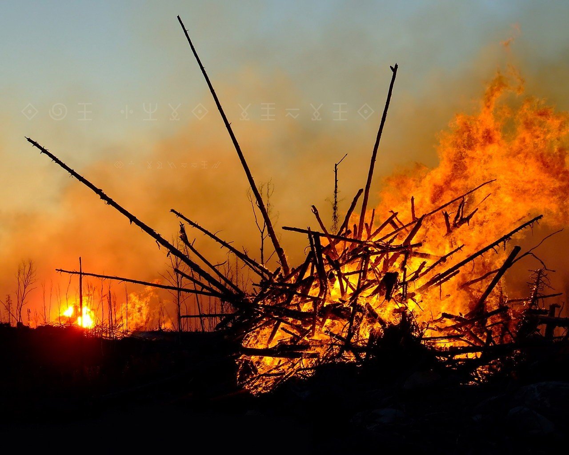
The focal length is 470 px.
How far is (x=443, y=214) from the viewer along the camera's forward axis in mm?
7840

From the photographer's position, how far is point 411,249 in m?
6.91

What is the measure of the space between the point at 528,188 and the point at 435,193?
5.67 feet

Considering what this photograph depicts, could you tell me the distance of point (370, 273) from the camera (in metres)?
7.25

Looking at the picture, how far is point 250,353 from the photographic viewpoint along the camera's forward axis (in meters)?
6.30

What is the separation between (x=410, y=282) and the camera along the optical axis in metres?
7.05

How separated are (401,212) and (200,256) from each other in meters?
3.96

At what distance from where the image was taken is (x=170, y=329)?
29.4 metres

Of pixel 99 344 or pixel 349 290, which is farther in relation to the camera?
pixel 99 344

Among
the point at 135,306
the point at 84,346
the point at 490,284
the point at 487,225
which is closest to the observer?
the point at 490,284

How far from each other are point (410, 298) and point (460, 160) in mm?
4294

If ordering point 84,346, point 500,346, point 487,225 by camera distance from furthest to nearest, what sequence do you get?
point 84,346 > point 487,225 > point 500,346

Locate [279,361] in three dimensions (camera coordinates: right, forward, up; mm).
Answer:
(-72, 6641, -1886)

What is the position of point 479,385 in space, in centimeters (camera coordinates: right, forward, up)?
(220, 534, -178)

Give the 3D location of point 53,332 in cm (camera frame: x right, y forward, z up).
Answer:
(-891, 1823, -405)

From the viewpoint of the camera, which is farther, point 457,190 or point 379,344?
point 457,190

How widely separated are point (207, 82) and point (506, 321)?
5.64 m

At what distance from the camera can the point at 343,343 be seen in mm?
6262

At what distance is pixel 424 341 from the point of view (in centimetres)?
630

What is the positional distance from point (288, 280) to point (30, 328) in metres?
16.8

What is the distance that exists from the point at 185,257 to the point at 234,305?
146 centimetres

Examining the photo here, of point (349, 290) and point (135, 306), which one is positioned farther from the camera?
point (135, 306)

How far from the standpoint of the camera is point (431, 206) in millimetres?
9266
